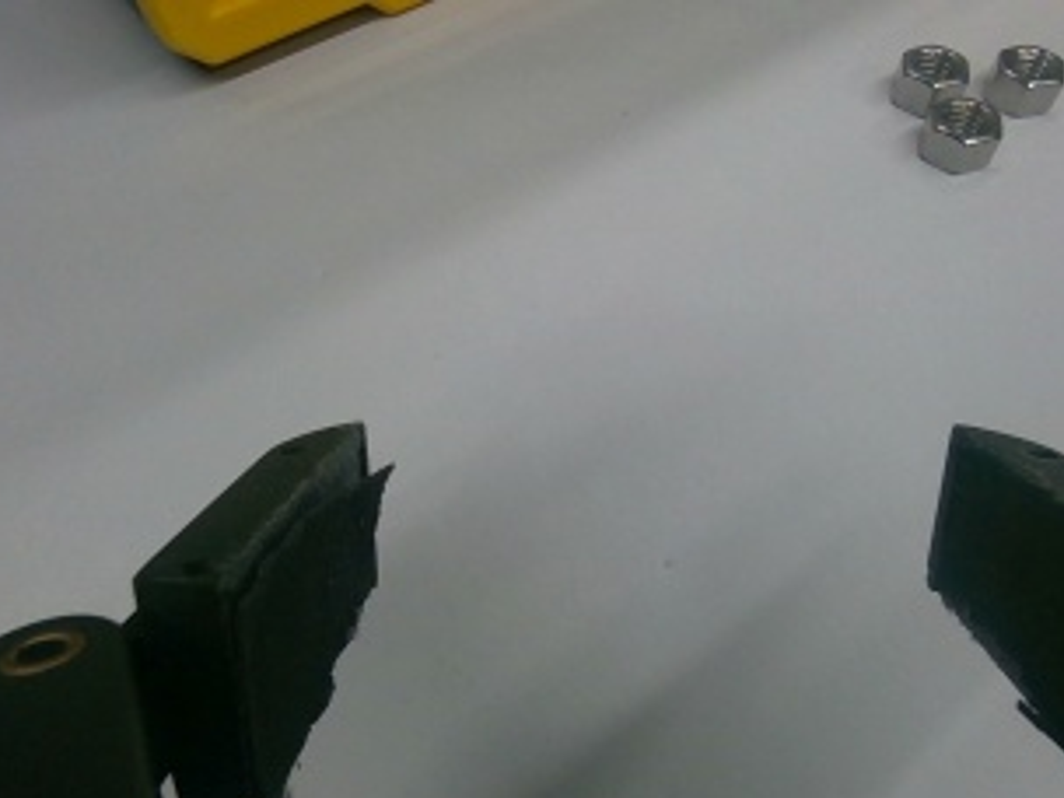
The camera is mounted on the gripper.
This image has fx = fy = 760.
- What width must the gripper clear to close on the large hex nut at (960, 131)?
- 0.021 m.
